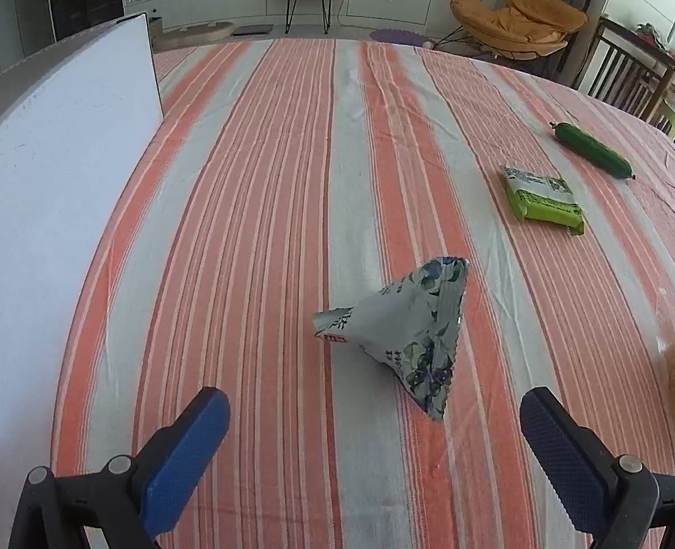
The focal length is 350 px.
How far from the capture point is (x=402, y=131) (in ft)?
0.80

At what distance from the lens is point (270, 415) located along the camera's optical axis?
0.12 m

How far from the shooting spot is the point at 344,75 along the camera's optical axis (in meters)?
0.30

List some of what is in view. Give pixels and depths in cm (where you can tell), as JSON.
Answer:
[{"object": "green packet", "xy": [542, 197], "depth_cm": 19.4}, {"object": "striped tablecloth", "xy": [279, 219], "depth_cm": 18.3}, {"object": "green sausage", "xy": [593, 150], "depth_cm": 25.3}, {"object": "white board", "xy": [15, 219]}, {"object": "grey-blue triangular pouch", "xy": [405, 331], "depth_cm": 11.3}]

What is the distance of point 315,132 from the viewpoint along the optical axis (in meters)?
0.24

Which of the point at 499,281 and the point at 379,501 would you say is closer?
the point at 379,501

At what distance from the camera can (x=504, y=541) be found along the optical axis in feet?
0.30

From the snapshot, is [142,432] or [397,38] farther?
[397,38]

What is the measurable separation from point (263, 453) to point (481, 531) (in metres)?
0.09

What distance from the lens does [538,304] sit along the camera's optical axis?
160 mm

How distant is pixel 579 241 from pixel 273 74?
311 mm

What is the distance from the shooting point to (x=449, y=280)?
0.11 m

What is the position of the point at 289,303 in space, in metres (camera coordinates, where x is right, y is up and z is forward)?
(-0.021, -0.013, 0.153)

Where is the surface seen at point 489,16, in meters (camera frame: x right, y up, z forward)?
(0.852, 1.570, 1.489)

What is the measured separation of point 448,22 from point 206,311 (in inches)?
111.16

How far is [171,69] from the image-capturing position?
32.3 cm

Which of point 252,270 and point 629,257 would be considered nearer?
point 252,270

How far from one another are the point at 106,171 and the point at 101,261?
0.182ft
